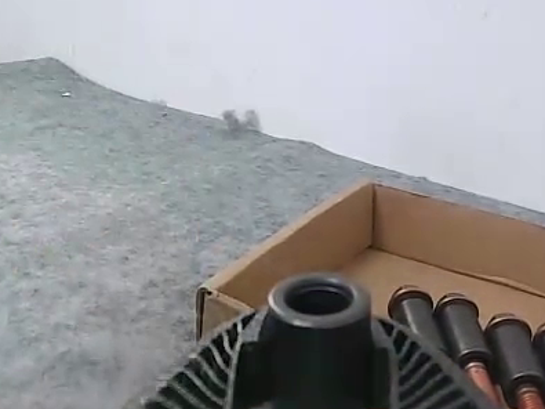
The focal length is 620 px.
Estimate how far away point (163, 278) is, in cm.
31.2
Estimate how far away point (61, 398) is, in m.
0.220
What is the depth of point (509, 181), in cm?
47.3
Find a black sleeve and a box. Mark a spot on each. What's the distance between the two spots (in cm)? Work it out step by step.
Black sleeve: at (316, 369), depth ≈ 10.9 cm
Box: at (516, 265), depth ≈ 33.4 cm
Gap across the image ≈ 9.3 cm
Depth gap = 33.4 − 10.9 = 22.5 cm
Distance = √(gap across the image² + depth gap²) = √(9.3² + 22.5²) = 24.3 cm
